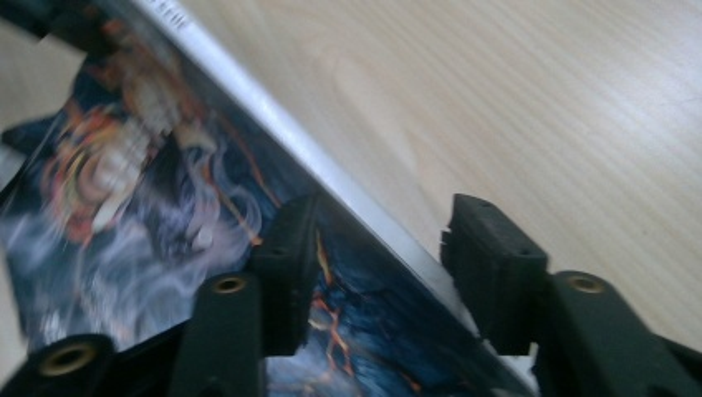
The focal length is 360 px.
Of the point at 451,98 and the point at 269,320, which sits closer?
the point at 269,320

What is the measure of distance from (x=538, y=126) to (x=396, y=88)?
85 millimetres

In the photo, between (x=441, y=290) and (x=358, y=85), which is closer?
(x=441, y=290)

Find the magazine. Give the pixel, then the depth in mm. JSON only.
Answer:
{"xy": [149, 191], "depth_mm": 178}

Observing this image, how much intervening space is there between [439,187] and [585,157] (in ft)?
0.272

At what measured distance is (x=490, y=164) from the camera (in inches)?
7.67

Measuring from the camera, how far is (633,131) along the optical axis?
0.658 feet

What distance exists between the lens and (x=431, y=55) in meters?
0.227

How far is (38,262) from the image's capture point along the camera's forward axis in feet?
0.562

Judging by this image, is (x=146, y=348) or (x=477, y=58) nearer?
(x=146, y=348)

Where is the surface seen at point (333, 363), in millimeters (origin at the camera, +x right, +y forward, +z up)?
(-7, 143, -66)

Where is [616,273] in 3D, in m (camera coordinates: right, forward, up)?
(0.126, 0.169, -0.036)

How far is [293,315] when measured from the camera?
71mm

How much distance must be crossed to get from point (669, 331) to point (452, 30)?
200 millimetres

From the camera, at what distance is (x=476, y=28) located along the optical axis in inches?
9.28

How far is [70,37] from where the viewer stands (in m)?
0.139

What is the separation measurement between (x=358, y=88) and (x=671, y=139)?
177mm

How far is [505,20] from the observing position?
23.8cm
